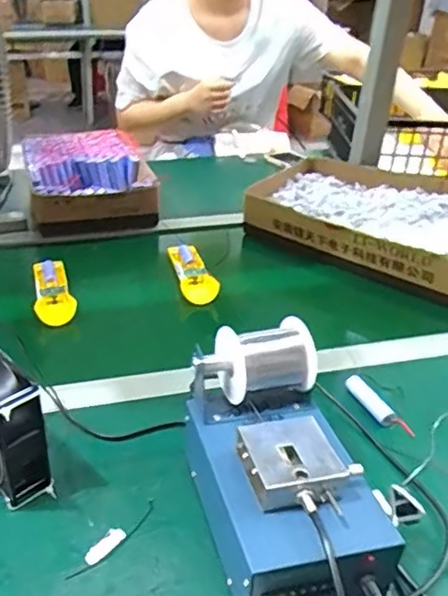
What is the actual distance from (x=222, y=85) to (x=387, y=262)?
66.9 centimetres

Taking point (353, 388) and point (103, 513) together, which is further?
point (353, 388)

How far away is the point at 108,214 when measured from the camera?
3.177 ft

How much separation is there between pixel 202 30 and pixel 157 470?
104.2 cm

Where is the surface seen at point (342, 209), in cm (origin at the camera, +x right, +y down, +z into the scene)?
(19.3, -14.5, 98.8)

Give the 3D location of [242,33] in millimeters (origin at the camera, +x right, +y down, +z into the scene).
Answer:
(39, -589, 1339)

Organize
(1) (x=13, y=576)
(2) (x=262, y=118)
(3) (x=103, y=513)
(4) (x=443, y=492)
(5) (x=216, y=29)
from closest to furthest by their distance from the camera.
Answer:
(1) (x=13, y=576), (3) (x=103, y=513), (4) (x=443, y=492), (5) (x=216, y=29), (2) (x=262, y=118)

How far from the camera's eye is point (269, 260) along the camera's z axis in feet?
3.231

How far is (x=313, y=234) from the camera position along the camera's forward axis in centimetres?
91.8

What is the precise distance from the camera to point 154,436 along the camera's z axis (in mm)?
574

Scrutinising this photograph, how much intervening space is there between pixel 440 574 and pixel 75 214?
28.75 inches

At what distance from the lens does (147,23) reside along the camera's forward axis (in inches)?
48.62

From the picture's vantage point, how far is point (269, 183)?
1.037m

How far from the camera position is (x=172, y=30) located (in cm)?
126.0

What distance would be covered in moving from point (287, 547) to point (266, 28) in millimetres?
1236

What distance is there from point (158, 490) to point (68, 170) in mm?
739

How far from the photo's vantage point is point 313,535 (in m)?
0.404

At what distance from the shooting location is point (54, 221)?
947 mm

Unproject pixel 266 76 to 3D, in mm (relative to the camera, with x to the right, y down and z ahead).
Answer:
(96, -512, 1391)

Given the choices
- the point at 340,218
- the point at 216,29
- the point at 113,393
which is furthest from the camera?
the point at 216,29

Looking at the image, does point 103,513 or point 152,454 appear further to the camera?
point 152,454

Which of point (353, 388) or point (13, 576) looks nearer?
point (13, 576)

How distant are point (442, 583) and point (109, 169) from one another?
0.886 meters
